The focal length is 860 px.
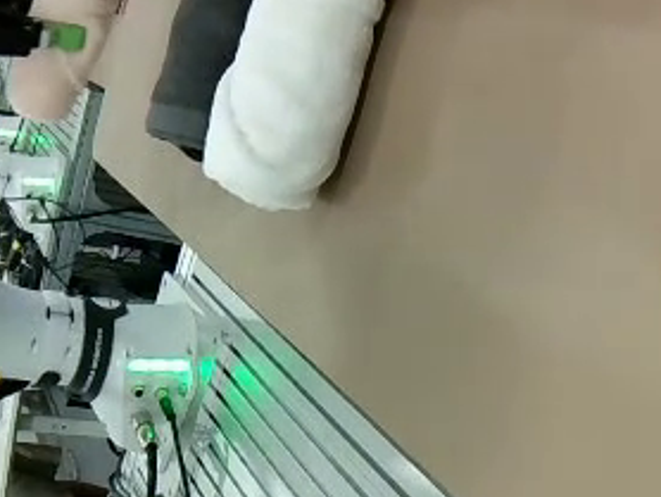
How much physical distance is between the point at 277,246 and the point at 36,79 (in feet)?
1.057

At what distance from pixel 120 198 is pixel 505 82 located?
5.858ft

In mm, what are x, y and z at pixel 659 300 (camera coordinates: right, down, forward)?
(130, 18, 325)

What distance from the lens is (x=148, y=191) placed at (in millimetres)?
892

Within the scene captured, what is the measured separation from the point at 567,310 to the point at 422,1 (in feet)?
0.759

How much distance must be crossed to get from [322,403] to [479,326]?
0.414 m

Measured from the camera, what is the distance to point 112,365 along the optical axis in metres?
1.023

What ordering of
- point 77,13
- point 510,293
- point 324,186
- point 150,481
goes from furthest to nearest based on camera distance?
point 150,481, point 77,13, point 324,186, point 510,293

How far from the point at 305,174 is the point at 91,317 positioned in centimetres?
57.8

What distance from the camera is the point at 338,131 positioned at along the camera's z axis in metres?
0.535

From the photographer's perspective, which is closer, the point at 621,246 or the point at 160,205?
the point at 621,246

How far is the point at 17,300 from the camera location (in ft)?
3.183

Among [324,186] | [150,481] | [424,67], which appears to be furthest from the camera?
[150,481]

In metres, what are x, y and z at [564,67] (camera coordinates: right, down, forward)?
(0.111, -0.087, 0.396)

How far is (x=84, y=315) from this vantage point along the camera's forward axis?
1.022 m

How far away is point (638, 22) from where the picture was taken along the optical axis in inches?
14.16

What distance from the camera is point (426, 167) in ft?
1.563

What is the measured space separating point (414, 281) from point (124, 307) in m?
0.660

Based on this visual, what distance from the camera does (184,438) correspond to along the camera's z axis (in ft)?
3.421

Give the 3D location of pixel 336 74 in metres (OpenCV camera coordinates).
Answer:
(0.004, -0.106, 0.520)

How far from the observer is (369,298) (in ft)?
1.641

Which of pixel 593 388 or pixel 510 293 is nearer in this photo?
pixel 593 388
